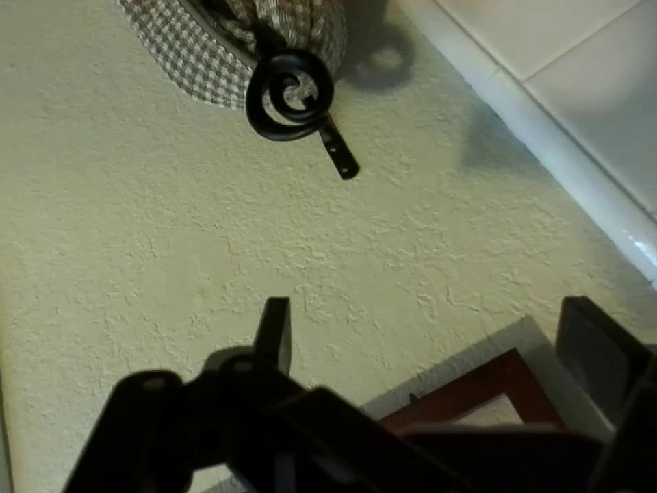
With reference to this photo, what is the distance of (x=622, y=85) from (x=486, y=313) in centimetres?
14.6

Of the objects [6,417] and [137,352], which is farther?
[6,417]

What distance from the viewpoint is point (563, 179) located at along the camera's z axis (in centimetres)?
28.6

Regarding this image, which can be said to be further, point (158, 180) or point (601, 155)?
point (158, 180)

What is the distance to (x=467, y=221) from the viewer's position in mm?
307

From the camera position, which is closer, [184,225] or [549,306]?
[549,306]

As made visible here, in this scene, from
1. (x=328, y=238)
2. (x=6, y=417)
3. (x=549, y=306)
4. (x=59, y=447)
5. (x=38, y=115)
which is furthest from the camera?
(x=38, y=115)

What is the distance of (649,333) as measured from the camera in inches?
9.81

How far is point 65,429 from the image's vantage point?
1.252 ft

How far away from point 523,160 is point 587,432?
0.513 feet

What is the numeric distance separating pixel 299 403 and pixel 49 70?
60.0 cm

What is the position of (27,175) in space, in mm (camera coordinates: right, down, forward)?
(-306, -72, 513)

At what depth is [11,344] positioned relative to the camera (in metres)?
0.439

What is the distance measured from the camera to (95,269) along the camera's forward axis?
1.400 feet

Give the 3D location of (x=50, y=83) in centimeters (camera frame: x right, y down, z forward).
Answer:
(-30.2, -17.7, 55.0)

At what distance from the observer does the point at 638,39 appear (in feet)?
0.917

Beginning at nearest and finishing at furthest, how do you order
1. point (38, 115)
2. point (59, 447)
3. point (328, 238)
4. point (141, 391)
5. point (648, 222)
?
point (141, 391) < point (648, 222) < point (328, 238) < point (59, 447) < point (38, 115)

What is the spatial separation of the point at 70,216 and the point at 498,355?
1.281 ft

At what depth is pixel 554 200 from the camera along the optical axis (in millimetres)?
290

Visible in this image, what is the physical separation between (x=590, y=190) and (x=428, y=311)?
0.110m

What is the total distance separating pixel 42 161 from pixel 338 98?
324mm

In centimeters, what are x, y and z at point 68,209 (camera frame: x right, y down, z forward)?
(-24.1, -3.5, 46.8)

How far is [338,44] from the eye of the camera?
0.334 metres
